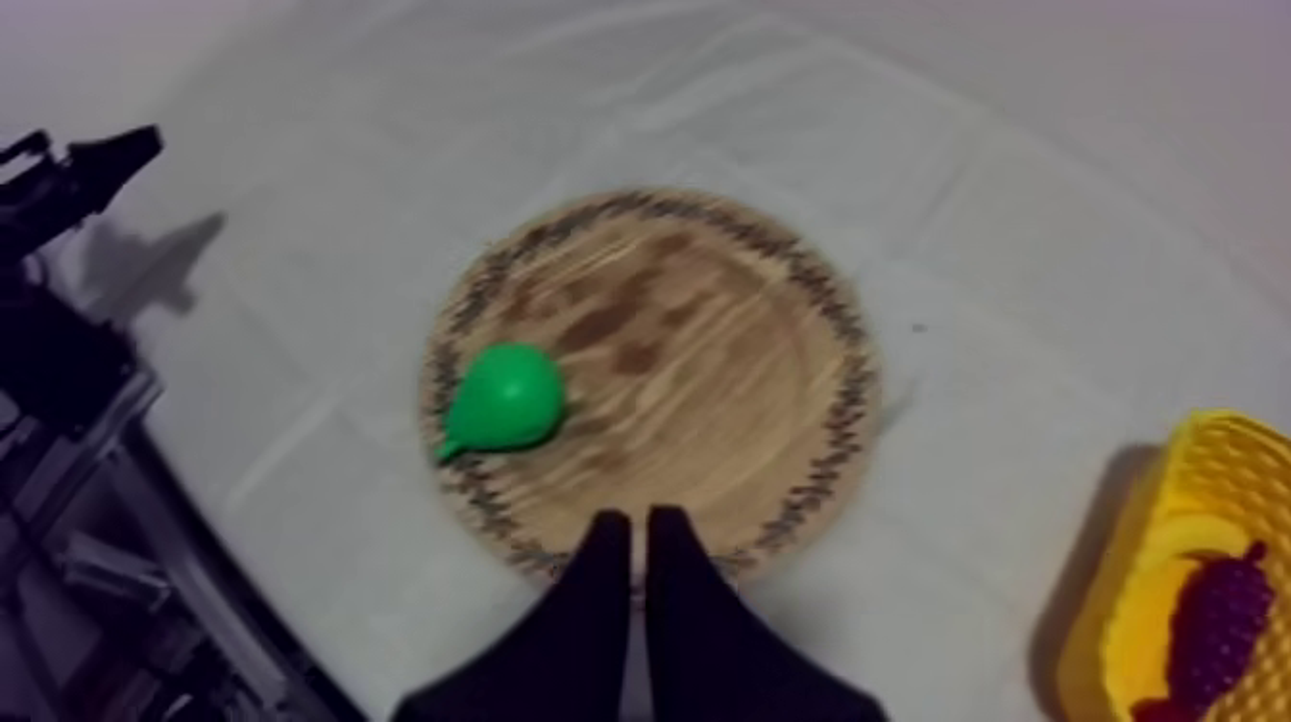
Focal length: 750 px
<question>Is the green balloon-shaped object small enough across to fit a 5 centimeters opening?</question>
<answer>No</answer>
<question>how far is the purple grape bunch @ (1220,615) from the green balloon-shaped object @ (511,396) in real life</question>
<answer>47.3 centimeters</answer>
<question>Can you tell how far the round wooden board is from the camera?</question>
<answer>49.6 centimeters</answer>
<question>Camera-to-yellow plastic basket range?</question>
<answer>40.5 centimeters</answer>
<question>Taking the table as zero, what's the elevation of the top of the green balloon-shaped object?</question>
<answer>5.5 centimeters</answer>
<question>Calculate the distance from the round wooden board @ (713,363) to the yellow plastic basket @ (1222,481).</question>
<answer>37.1 centimeters</answer>
